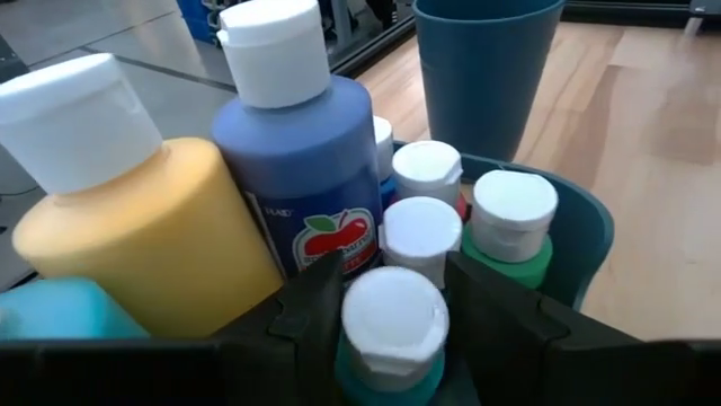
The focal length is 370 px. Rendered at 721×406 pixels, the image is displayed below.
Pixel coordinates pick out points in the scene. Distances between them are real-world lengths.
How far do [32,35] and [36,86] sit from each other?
4.995 metres

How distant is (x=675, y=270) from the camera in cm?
20.2

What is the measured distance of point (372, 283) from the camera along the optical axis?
8.7cm

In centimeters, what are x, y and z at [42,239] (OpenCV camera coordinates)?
(-6.0, 0.6, 6.8)

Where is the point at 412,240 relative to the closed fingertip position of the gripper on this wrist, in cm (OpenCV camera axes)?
(0.5, -0.9, 0.2)

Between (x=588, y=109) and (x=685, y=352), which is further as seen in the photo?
(x=588, y=109)

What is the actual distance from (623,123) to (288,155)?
0.320 metres

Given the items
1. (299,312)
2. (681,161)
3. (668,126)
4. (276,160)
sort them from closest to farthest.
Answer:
(299,312) < (276,160) < (681,161) < (668,126)

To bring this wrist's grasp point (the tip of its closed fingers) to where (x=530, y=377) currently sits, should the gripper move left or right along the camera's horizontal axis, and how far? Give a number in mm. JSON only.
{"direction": "right", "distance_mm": 18}

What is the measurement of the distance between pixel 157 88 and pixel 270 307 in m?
3.029

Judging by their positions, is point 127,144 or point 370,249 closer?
point 127,144

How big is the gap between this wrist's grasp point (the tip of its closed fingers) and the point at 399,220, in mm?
17

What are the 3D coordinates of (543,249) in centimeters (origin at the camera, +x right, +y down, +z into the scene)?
(6.5, 1.6, 13.1)

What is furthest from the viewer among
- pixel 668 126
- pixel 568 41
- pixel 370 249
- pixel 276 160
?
pixel 568 41

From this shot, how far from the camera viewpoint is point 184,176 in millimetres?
80

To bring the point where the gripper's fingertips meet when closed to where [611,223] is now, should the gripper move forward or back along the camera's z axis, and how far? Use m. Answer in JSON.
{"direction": "forward", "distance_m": 0.026}

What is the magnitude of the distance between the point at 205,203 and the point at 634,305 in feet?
0.710

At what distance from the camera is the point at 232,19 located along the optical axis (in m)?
0.082

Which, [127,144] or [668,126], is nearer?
[127,144]

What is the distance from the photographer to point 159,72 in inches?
109.55

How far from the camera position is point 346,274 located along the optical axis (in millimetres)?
124

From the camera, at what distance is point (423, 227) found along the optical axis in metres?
0.114

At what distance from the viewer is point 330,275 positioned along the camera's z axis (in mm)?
87

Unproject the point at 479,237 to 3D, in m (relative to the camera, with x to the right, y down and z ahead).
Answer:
(0.041, 0.011, 0.130)

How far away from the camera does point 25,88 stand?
0.060 meters

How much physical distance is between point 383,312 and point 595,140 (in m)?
0.286
